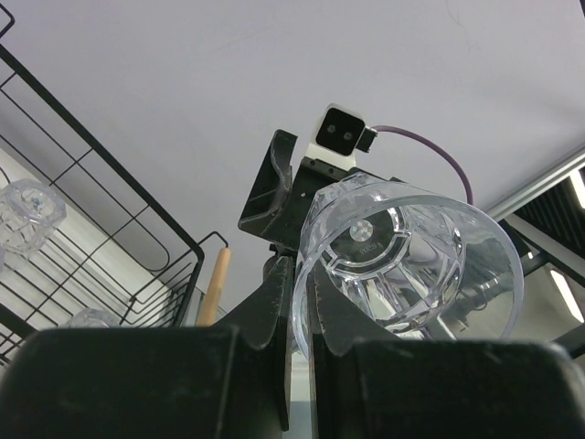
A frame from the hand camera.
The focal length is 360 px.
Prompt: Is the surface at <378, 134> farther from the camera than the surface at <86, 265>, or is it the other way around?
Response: surface at <378, 134>

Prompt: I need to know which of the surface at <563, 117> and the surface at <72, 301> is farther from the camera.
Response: surface at <563, 117>

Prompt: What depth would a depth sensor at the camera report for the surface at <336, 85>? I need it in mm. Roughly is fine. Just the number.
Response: 637

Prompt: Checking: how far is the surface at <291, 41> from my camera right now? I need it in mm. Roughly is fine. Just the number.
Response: 601

